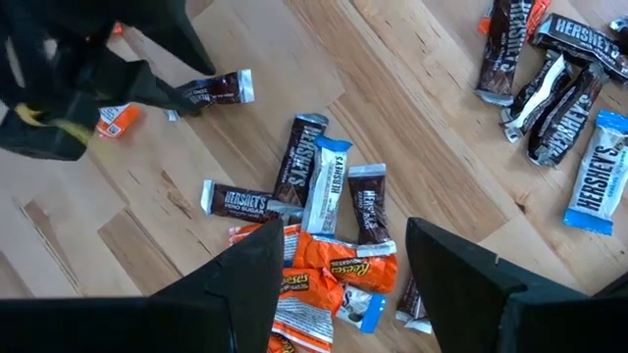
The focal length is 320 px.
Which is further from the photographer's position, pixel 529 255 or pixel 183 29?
pixel 529 255

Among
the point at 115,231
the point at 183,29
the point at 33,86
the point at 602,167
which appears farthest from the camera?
the point at 115,231

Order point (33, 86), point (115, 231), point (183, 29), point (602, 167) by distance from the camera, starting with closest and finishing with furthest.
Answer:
point (33, 86), point (183, 29), point (602, 167), point (115, 231)

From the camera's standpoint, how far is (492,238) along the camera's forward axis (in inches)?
10.43

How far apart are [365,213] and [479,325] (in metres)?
0.194

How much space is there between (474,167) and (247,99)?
199 mm

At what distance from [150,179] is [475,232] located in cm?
29.0

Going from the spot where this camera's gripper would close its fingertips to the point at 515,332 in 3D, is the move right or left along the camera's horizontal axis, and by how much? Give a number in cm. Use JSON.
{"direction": "right", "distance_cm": 2.4}

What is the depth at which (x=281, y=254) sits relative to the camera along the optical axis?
3.77 inches

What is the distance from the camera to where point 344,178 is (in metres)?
0.273

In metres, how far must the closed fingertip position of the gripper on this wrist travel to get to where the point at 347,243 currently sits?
0.164

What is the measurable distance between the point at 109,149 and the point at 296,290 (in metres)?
0.216

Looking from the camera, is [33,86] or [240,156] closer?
[33,86]

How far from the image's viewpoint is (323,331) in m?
0.259

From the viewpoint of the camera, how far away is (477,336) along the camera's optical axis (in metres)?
0.068

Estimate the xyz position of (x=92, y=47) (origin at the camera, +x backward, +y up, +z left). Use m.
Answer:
(-0.175, 0.073, 0.126)

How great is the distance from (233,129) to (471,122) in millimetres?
205

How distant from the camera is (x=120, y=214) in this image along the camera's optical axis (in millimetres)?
293

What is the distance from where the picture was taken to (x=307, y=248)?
0.839 feet

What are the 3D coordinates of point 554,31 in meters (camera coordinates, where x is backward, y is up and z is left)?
(-0.243, 0.113, -0.181)

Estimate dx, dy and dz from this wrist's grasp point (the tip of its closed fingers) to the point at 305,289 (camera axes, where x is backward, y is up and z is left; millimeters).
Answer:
(-137, -68, 22)

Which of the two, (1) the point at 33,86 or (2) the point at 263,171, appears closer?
(1) the point at 33,86

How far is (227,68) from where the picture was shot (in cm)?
28.3

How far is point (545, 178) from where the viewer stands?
26.1 cm

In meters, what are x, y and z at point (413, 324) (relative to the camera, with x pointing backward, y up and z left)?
(-0.264, -0.122, -0.078)

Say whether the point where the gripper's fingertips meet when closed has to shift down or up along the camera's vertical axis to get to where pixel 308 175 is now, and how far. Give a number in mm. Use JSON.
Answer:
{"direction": "up", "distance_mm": 21}

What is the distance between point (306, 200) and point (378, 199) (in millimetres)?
59
